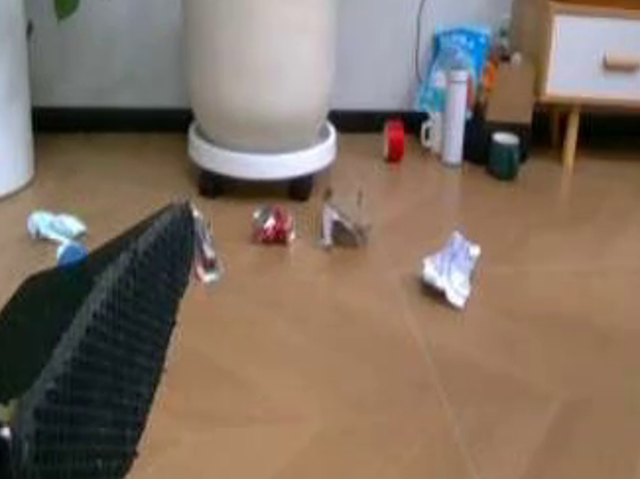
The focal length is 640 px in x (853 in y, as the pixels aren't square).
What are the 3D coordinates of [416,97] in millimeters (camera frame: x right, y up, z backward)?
(316, 348, -2024)

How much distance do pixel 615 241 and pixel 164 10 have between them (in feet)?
4.604

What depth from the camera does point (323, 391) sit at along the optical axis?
3.407ft

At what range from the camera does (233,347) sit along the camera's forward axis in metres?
1.127

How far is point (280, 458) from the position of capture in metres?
0.914

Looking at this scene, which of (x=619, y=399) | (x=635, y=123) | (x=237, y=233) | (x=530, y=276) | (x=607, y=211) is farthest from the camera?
(x=635, y=123)

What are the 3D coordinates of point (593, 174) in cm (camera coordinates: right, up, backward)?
(86.6, 15.4, -190.1)

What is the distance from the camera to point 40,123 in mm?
2001

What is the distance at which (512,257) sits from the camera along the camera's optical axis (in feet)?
4.709

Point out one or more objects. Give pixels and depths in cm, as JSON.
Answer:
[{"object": "paper", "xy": [449, 269], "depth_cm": 128.2}]

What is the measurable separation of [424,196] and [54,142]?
42.96 inches

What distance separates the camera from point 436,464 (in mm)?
906

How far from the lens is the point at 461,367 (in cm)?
109.0

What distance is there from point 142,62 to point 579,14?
1340mm

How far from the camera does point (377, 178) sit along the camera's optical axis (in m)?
1.799

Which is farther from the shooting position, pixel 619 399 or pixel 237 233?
pixel 237 233

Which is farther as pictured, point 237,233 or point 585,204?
point 585,204

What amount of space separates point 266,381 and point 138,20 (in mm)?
1227
